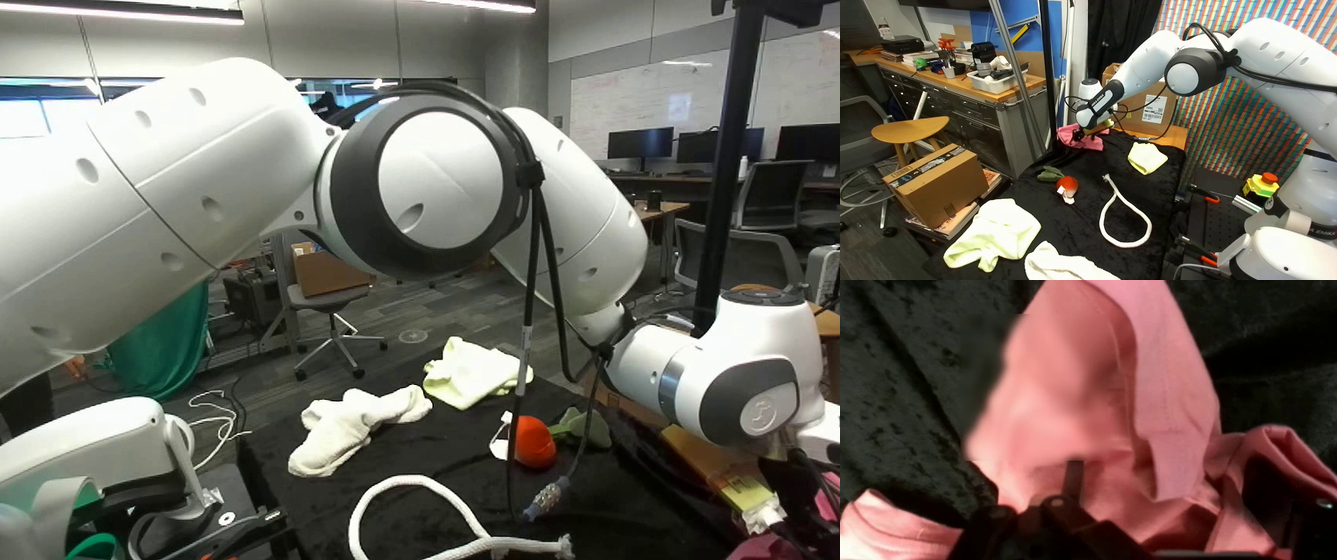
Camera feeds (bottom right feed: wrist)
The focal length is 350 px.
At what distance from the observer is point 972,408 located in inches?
6.94

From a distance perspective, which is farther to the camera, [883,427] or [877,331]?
[883,427]

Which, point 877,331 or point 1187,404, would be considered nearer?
point 1187,404

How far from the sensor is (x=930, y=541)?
17.6 centimetres

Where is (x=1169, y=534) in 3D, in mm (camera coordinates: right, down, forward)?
(36, 51, 152)

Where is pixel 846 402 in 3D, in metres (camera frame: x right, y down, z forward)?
(-0.123, -0.009, 0.182)

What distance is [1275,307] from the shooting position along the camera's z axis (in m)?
0.14

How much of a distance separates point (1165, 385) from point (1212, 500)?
5.3 centimetres

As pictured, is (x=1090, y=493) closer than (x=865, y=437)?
Yes

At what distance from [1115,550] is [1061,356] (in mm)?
83

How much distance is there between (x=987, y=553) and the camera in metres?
0.09

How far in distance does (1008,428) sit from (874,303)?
3.07 inches

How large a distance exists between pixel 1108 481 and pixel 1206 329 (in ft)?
0.25

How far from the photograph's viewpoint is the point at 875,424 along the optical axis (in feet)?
0.61

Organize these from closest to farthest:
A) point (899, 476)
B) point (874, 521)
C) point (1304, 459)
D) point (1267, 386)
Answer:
point (1304, 459) → point (1267, 386) → point (874, 521) → point (899, 476)

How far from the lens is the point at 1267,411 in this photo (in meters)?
0.16

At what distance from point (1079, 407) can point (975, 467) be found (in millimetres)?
79

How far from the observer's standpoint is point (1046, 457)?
0.536 feet

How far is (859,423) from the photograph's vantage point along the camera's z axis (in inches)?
7.37

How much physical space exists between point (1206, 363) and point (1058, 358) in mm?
64

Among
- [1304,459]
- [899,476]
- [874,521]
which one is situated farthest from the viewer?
[899,476]

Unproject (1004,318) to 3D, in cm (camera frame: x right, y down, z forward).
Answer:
(-3.6, -4.4, 15.4)

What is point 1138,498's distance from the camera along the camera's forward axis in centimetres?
14.9
